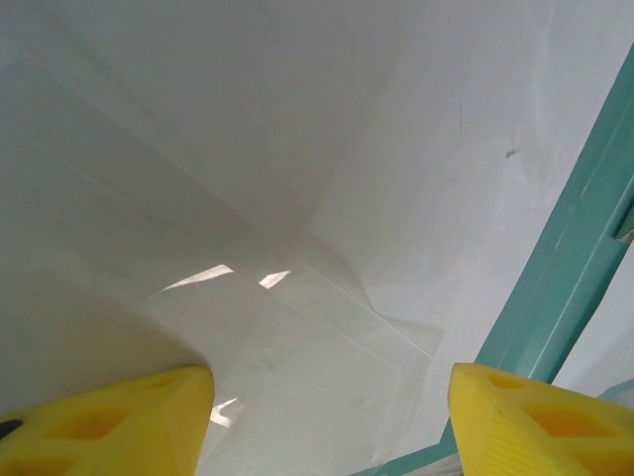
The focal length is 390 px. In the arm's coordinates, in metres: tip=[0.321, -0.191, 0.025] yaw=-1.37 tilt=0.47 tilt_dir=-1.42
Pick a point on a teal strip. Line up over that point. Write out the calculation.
Teal strip: pixel (565, 280)
Going straight down, the gripper lands at: (307, 353)
Offset right in the picture ≈ 0.107 m
Offset up in the picture ≈ -0.009 m, after correcting for the viewing angle (in raw pixels, the point is above the landing spot)
Picture right, in the arm's axes = (cos(yaw), sin(yaw)) = (cos(-1.37), sin(-1.37)) = (0.199, -0.980)
Picture up, in the arm's axes = (-sin(yaw), cos(yaw)) = (0.980, 0.199)
Move = offset right × picture right + offset up × picture up = 0.107 × (0.199, -0.980) + (-0.009) × (0.980, 0.199) = (0.012, -0.107) m
Goal = tip + move = (0.321, -0.191) + (0.012, -0.107) = (0.333, -0.298) m
Length of the move = √(0.012² + (-0.107)²) = 0.108 m
Lined up to begin with (within 0.02 m)? 0.108 ≥ 0.02, so no
